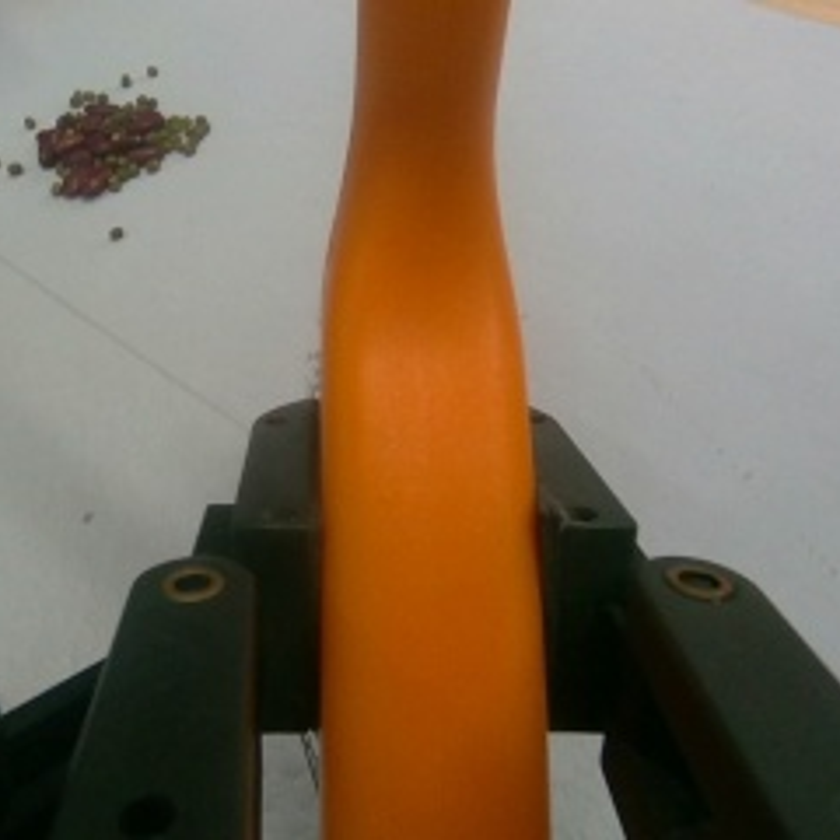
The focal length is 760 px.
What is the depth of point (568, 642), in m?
0.077
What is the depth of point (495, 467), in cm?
8.1
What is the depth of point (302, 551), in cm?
7.6
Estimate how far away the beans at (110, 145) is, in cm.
30.0
